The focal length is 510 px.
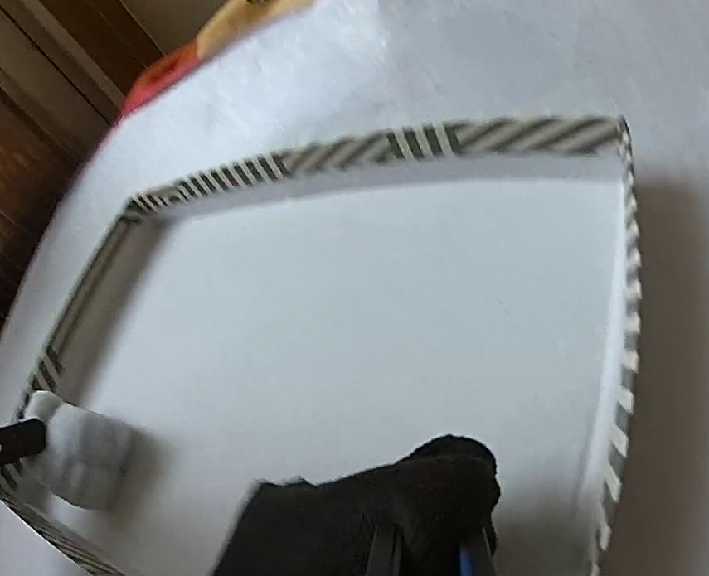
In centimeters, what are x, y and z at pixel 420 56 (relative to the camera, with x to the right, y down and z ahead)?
(3.5, -14.6, 29.2)

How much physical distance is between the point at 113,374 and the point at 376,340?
0.18 meters

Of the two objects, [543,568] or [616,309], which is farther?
[616,309]

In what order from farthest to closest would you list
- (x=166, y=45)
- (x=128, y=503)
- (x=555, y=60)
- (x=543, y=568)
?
(x=166, y=45)
(x=555, y=60)
(x=128, y=503)
(x=543, y=568)

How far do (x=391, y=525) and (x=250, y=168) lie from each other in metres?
0.23

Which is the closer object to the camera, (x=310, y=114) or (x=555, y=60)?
(x=555, y=60)

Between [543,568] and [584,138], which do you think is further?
[584,138]

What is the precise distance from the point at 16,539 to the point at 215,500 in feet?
0.65

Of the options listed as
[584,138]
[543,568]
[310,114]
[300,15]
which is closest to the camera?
[543,568]

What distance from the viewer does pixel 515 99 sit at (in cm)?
26.1

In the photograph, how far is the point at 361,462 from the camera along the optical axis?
0.18 m

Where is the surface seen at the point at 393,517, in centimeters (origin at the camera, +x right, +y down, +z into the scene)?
(0.8, 5.3, 11.0)

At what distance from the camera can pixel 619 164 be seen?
0.20 metres

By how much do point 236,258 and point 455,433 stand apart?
0.18 meters

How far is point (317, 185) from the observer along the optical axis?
285 mm

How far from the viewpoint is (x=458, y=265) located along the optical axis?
21.7 cm

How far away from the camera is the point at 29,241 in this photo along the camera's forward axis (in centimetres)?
59.2

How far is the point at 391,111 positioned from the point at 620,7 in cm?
15.7

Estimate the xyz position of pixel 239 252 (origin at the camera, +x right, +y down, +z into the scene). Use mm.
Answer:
(-68, -23, 298)

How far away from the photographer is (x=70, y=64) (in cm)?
63.8

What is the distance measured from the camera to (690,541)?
0.12 meters

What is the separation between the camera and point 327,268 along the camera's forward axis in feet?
0.83

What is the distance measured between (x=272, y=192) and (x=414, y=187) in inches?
3.50
